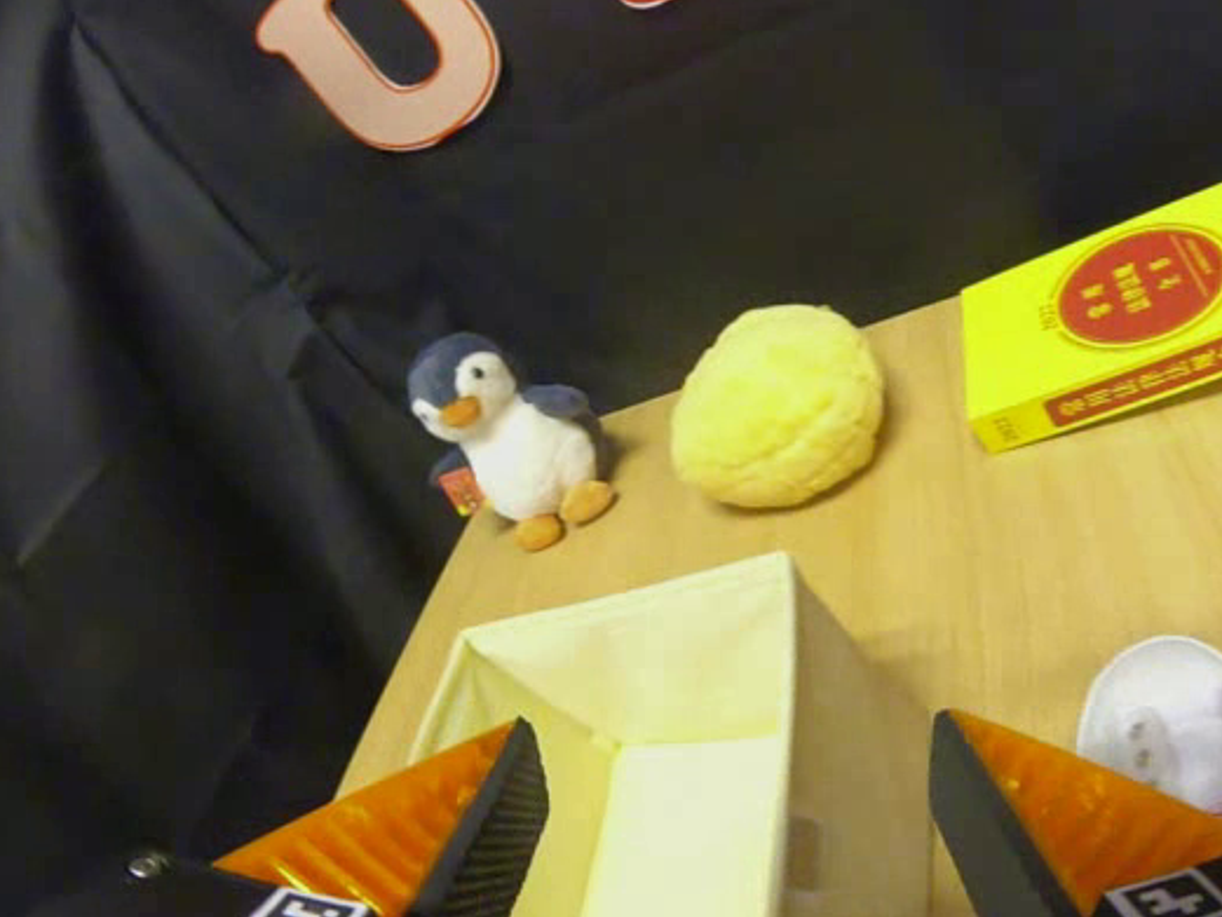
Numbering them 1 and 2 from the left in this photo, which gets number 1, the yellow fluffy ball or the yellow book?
The yellow fluffy ball.

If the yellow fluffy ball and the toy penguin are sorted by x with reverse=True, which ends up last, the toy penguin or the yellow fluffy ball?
The toy penguin.

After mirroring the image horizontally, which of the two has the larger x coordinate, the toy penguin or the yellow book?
The toy penguin.

